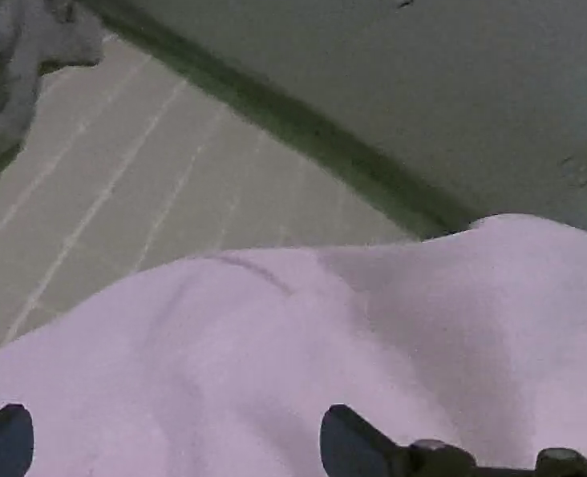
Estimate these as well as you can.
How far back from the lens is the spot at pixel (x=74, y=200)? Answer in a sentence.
The distance between the lens and the spot at pixel (x=74, y=200) is 33.8 cm.
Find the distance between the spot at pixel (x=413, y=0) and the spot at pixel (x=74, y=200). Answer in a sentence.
The direct distance between the spot at pixel (x=413, y=0) and the spot at pixel (x=74, y=200) works out to 25.1 cm.
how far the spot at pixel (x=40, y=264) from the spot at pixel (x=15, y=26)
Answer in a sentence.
The segment joining the spot at pixel (x=40, y=264) and the spot at pixel (x=15, y=26) has a length of 14.9 cm.
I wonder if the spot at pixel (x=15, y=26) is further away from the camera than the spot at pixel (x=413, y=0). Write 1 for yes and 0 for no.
0
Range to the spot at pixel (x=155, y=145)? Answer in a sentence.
Judging by eye, the spot at pixel (x=155, y=145) is 40.7 cm from the camera.
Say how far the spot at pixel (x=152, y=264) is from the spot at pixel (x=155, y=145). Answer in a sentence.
The direct distance between the spot at pixel (x=152, y=264) and the spot at pixel (x=155, y=145) works out to 10.8 cm.
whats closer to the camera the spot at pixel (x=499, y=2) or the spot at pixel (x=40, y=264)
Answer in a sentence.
Between the spot at pixel (x=499, y=2) and the spot at pixel (x=40, y=264), the one that comes first in depth is the spot at pixel (x=40, y=264).
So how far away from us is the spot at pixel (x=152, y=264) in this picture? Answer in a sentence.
In this image, the depth of the spot at pixel (x=152, y=264) is roughly 33.7 cm.
